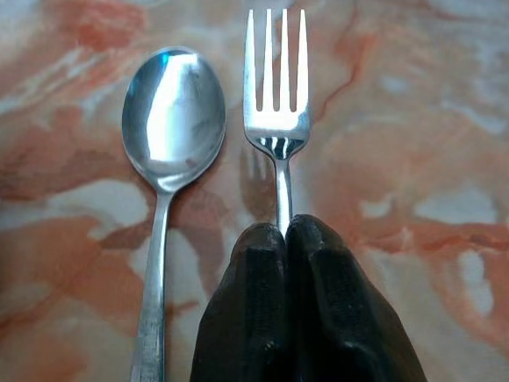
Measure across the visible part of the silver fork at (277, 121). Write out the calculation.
Physical size ≈ 2.5 cm
Opposite edges: (244, 123), (310, 120)
Size in pixels = √((310 − 244)² + (123 − 120)²) = 66 px
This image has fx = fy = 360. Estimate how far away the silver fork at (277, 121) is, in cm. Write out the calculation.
Depth = focal length × physical size / size in pixels = 360 × 2.5 / 66 = 13.6 cm
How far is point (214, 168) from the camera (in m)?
0.14
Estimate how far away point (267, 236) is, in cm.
9.2
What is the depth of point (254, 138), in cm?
13.3
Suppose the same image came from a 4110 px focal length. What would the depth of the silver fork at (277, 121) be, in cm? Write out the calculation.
Depth = focal length × physical size / size in pixels = 4110 × 2.5 / 66 = 155.7 cm
